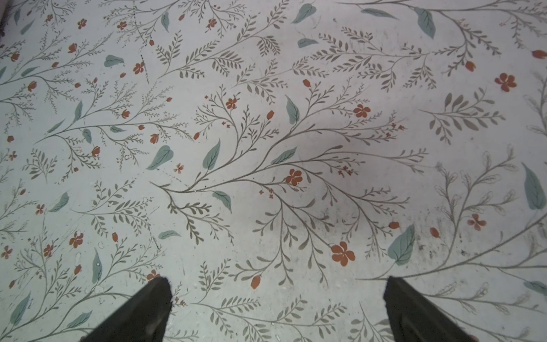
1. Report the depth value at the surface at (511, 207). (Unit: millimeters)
176mm
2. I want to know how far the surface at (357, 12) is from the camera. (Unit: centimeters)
24.3cm
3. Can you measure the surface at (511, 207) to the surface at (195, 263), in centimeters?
27.4cm
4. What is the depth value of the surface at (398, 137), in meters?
0.206m
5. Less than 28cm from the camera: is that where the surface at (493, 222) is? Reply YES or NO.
YES
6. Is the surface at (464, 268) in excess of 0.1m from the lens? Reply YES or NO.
YES
